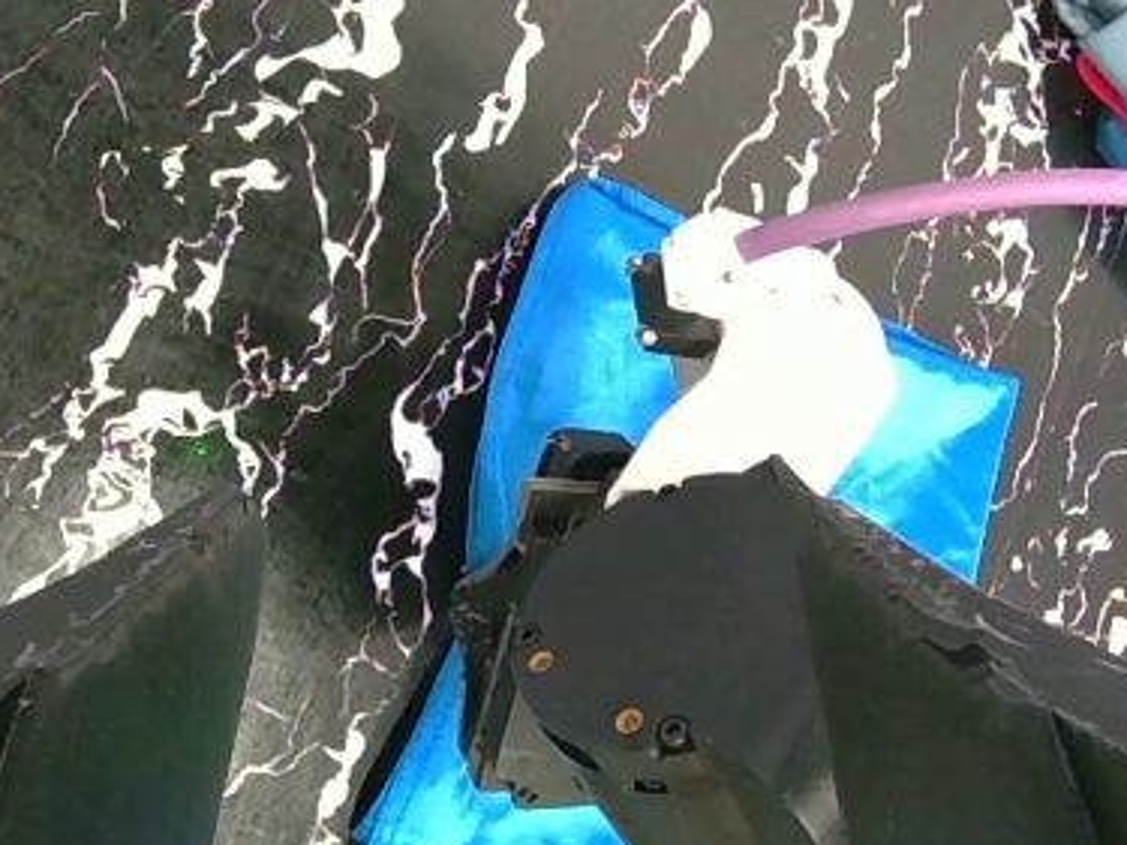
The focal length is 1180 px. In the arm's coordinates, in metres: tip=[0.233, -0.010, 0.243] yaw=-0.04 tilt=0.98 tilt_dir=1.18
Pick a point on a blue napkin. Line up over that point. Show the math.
Blue napkin: pixel (569, 371)
Going straight down, the gripper lands at: (188, 448)
Error right in the picture ≈ 0.127 m
Error up in the picture ≈ 0.026 m
Picture right, in the arm's axes = (cos(yaw), sin(yaw)) = (cos(-0.04), sin(-0.04)) = (0.999, -0.040)
Picture up, in the arm's axes = (-sin(yaw), cos(yaw)) = (0.040, 0.999)
Move = error right × picture right + error up × picture up = 0.127 × (0.999, -0.040) + 0.026 × (0.040, 0.999) = (0.128, 0.021) m
New position = tip + move = (0.233, -0.010) + (0.128, 0.021) = (0.361, 0.011) m
Length of the move = √(0.128² + 0.021²) = 0.130 m
Already lined up (within 0.02 m)? 0.130 ≥ 0.02, so no
